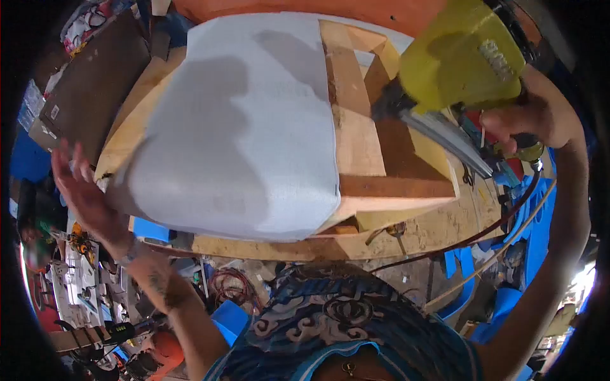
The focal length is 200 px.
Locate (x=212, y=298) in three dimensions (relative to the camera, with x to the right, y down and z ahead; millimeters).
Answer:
(-720, 818, 1174)

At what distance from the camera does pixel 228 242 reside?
0.53 m

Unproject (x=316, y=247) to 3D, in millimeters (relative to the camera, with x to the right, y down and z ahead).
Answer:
(26, 173, 562)

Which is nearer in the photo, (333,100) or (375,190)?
(375,190)

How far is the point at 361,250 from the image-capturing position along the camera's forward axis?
1.849ft

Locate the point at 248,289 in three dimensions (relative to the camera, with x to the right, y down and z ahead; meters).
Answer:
(-0.425, 0.718, 1.218)

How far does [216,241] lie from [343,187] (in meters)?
0.50

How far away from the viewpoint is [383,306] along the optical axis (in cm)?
22.9

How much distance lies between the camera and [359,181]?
18.1 centimetres

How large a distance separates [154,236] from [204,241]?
0.624ft

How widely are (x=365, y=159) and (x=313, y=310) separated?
0.690 ft

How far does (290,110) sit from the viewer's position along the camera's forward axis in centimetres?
18.0

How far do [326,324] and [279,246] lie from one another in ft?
1.23

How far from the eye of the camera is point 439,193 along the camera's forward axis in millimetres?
192

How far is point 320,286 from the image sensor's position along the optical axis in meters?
0.32

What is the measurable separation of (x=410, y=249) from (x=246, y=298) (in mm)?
1172

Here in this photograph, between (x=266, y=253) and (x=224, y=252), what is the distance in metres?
0.13

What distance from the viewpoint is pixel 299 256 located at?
1.790 ft

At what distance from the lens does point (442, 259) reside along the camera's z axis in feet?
4.53
